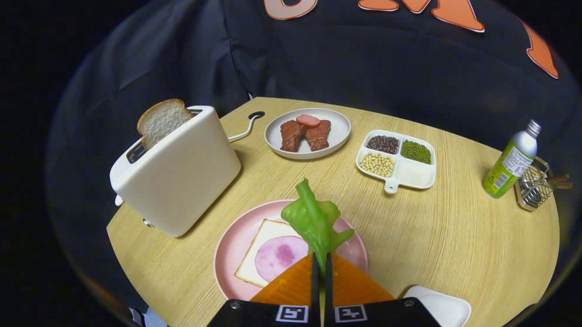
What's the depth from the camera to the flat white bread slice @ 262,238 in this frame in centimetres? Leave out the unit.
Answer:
24.2
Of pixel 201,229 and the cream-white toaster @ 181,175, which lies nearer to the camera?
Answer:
cream-white toaster @ 181,175
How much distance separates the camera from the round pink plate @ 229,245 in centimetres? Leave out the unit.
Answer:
24.7
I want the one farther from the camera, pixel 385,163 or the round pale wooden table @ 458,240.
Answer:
pixel 385,163
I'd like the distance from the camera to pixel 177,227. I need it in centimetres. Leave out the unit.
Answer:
27.2
